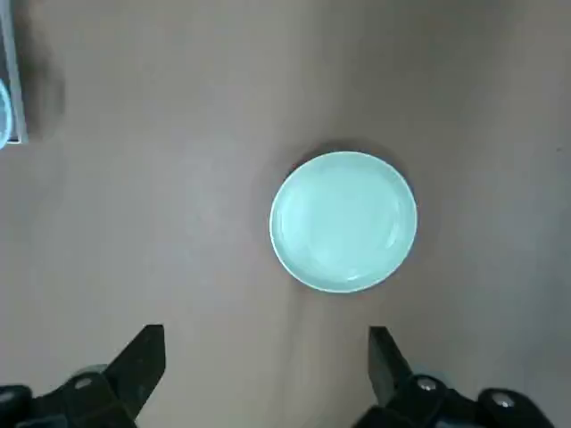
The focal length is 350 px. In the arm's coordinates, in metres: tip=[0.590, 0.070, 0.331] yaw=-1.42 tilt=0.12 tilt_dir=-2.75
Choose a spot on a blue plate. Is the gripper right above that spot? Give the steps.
Blue plate: pixel (343, 214)
Going straight down, the gripper lands at: (278, 201)
Offset right in the image ≈ 0.091 m
Offset up in the image ≈ -0.024 m
Image right, in the arm's axes = (cos(yaw), sin(yaw)) = (cos(-1.42), sin(-1.42)) = (0.150, -0.989)
Image up, in the arm's axes = (-sin(yaw), cos(yaw)) = (0.989, 0.150)
Move = offset right × image right + offset up × image up = 0.091 × (0.150, -0.989) + (-0.024) × (0.989, 0.150) = (-0.010, -0.094) m
Target = tip + move = (0.590, 0.070) + (-0.010, -0.094) = (0.580, -0.024) m
Distance to move = √((-0.010)² + (-0.094)²) = 0.095 m
Lined up (within 0.02 m)? 0.095 ≥ 0.02, so no
